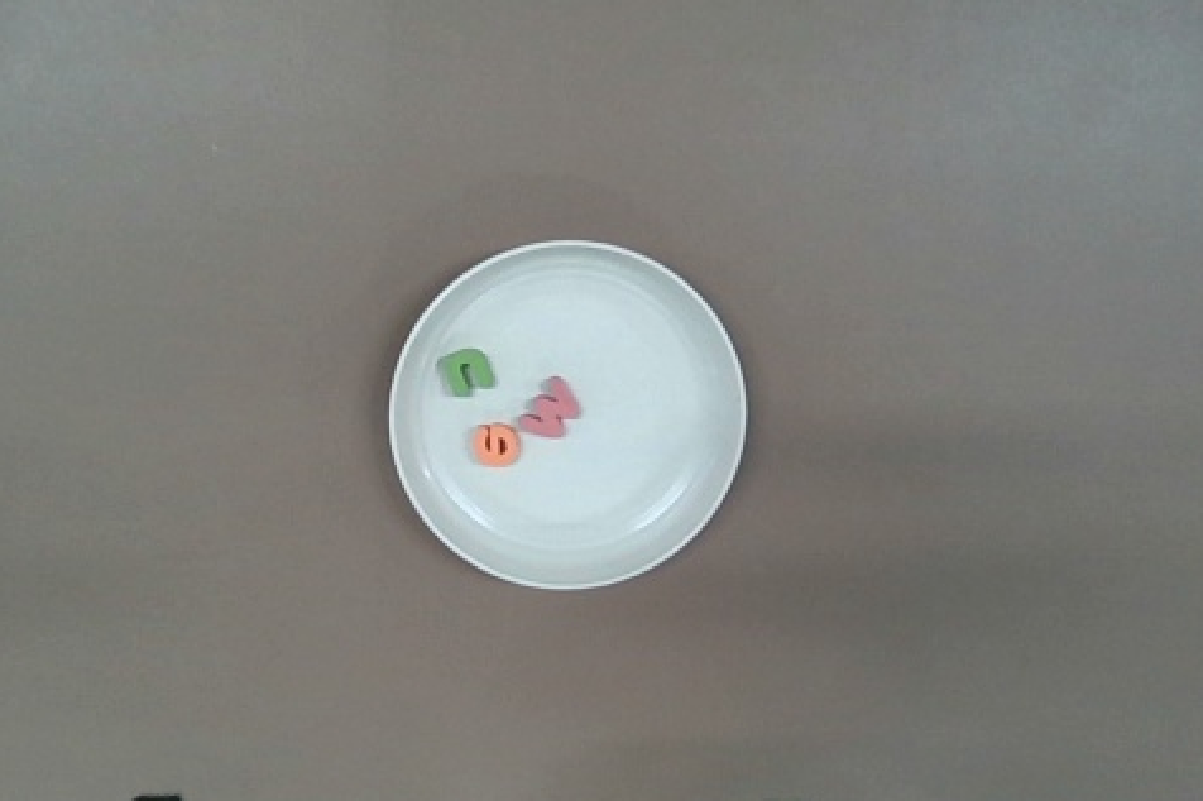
* **depth reading for the beige plate at (668, 516):** 0.570 metres
* **width across the beige plate at (668, 516):** 0.198 metres
